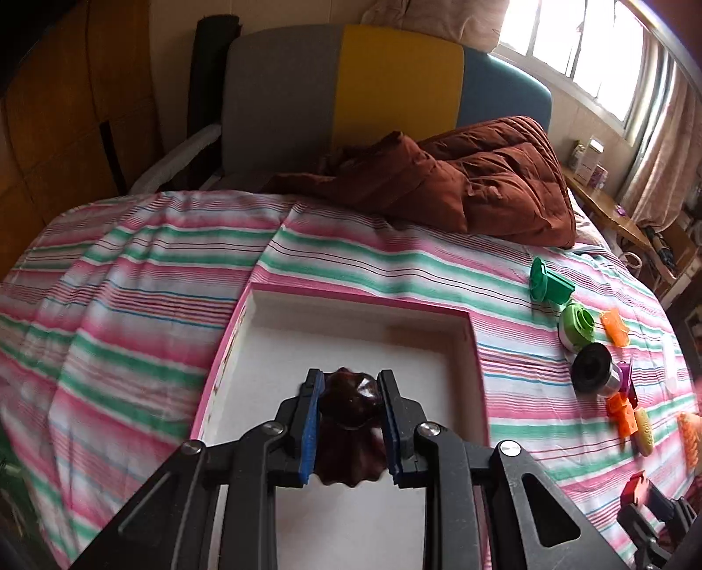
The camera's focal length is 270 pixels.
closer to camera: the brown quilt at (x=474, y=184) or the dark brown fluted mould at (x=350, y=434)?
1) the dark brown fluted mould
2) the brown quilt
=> 1
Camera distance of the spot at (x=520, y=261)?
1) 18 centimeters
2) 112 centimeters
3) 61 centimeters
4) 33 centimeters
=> 4
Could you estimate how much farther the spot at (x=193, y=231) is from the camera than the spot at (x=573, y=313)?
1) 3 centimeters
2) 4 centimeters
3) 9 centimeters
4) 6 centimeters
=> 4
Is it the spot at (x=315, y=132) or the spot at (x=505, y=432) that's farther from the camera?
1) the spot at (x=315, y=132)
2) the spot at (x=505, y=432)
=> 1
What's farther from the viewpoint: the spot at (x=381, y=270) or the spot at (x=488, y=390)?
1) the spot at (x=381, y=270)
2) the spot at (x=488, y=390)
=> 1
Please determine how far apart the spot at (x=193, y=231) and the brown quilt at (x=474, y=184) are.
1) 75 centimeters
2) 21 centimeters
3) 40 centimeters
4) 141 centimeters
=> 3
